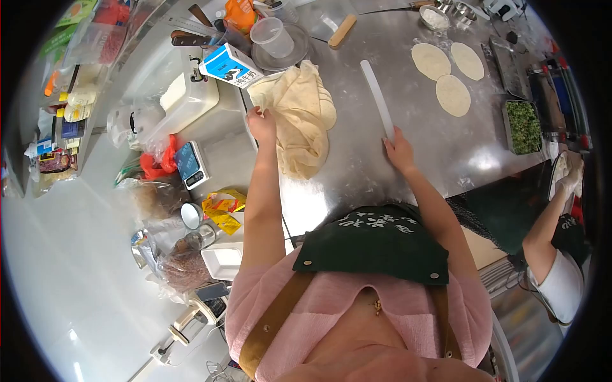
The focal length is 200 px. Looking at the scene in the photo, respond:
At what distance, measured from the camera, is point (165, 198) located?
0.675m

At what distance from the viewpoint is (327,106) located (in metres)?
0.514

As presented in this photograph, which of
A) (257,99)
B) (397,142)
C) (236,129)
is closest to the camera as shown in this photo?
(397,142)

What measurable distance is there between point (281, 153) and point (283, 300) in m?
0.439

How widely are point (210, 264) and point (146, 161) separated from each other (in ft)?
1.769

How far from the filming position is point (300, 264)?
27.5 centimetres

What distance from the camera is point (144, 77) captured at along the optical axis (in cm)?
45.3

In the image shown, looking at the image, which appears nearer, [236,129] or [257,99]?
[257,99]

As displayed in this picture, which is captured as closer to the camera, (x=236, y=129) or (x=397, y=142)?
(x=397, y=142)

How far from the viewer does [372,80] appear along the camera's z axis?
0.454 metres

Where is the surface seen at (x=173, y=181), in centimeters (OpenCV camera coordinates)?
(-53.6, -7.1, 71.2)

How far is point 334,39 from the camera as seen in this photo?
1.473 feet

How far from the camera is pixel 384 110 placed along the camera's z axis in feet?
1.527

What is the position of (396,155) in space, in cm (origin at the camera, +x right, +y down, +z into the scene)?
(25.1, -10.9, 45.0)

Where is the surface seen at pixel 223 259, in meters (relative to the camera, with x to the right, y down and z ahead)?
(-0.347, 0.282, 0.824)

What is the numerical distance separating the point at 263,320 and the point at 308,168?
1.418 feet

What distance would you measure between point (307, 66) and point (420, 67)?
348 mm

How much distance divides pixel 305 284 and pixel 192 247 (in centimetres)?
66.5

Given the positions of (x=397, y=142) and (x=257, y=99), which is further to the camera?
(x=257, y=99)

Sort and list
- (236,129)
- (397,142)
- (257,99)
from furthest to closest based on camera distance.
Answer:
1. (236,129)
2. (257,99)
3. (397,142)

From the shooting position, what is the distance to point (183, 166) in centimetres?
69.9

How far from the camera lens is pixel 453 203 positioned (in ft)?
2.584

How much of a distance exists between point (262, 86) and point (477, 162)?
2.455 ft
